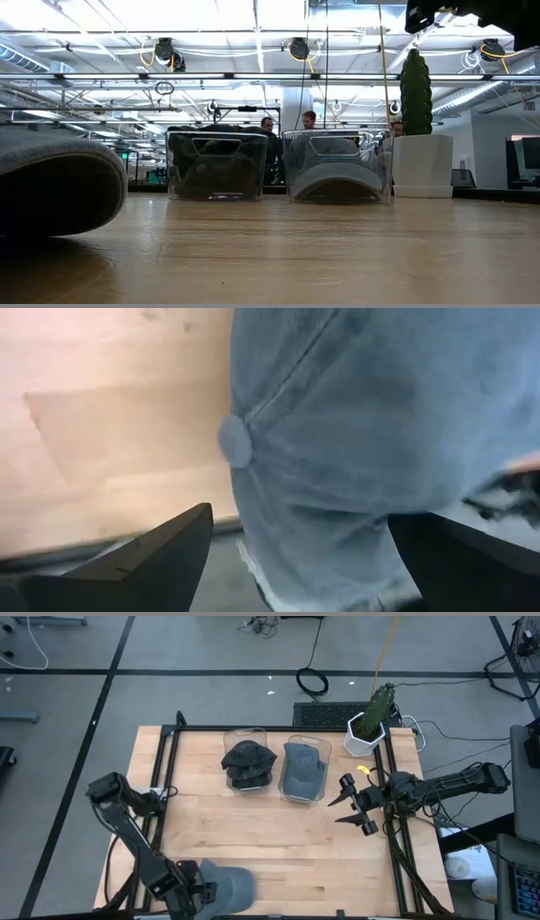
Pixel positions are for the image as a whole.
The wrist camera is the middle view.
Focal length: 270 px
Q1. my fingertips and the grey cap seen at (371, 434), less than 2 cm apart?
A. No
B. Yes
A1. A.

